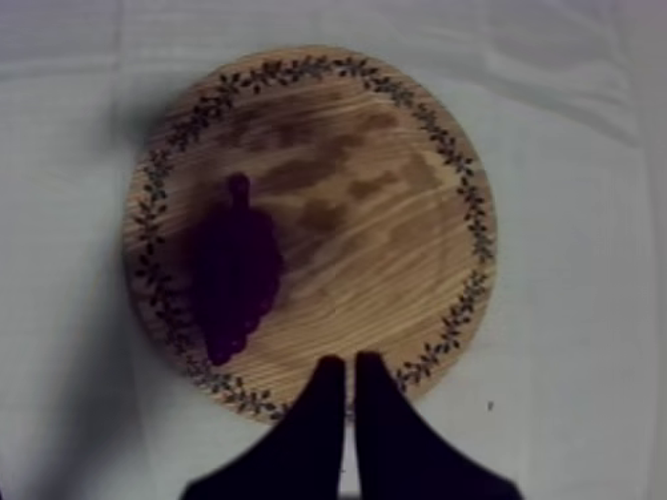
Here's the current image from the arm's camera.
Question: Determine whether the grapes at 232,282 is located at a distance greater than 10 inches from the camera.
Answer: Yes.

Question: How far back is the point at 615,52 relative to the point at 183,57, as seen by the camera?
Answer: 4.5 inches.

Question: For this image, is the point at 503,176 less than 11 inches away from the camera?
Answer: No.

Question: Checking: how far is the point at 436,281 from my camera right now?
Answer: 16.4 inches.

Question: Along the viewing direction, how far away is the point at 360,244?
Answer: 15.9 inches.

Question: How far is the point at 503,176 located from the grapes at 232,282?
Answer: 9.9 inches.

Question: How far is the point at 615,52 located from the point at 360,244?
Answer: 14.6 inches.

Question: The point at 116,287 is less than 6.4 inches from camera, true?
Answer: No.

